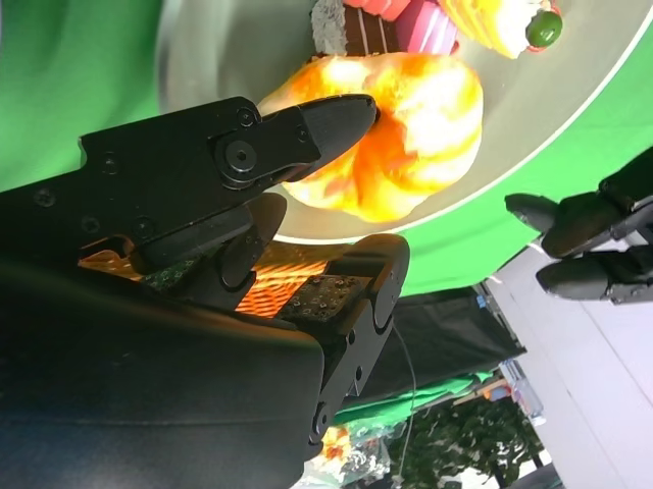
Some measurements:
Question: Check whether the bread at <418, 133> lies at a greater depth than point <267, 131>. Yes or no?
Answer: yes

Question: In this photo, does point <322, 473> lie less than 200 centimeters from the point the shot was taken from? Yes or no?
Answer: yes

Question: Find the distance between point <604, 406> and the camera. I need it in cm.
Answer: Roughly 219.9 centimeters.

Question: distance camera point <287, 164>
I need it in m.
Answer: I'd say 0.088 meters.

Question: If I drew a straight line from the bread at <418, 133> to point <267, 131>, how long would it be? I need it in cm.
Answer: They're about 9.0 centimeters apart.

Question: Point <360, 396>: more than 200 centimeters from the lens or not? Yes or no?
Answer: no

